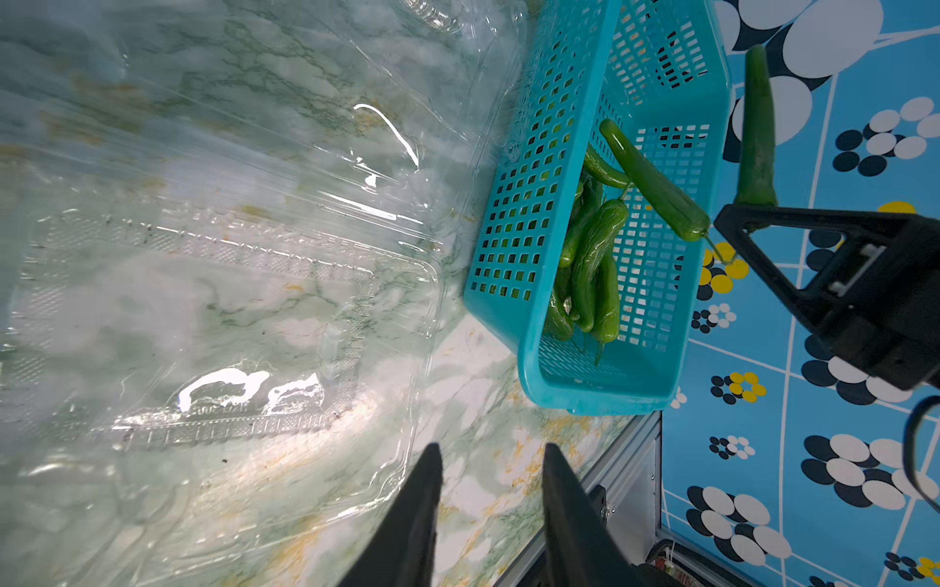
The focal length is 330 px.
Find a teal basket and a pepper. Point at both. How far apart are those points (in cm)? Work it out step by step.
Teal basket: pixel (628, 62), depth ≈ 36.7 cm
Pepper: pixel (683, 214), depth ≈ 22.9 cm
Difference in the image plane ≈ 18.5 cm
Depth difference = 36.7 − 22.9 = 13.8 cm
Total distance = √(difference in the image plane² + depth difference²) = √(18.5² + 13.8²) = 23.1 cm
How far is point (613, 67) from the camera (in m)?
0.374
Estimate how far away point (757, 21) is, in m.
0.398
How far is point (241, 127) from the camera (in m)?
0.160
